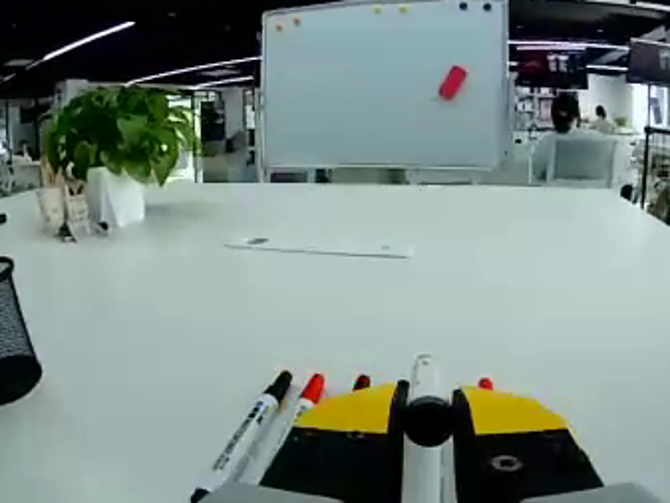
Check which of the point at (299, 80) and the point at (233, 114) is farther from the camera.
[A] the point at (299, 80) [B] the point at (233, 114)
[B] the point at (233, 114)
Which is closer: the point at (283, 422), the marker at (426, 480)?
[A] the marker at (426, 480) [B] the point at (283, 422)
[A] the marker at (426, 480)
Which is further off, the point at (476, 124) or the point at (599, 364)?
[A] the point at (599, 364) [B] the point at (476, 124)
[B] the point at (476, 124)
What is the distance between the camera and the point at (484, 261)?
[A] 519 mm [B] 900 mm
[A] 519 mm
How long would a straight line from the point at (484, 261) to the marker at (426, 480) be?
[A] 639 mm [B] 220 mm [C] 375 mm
[C] 375 mm
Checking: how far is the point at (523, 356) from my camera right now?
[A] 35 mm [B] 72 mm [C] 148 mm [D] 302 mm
[D] 302 mm
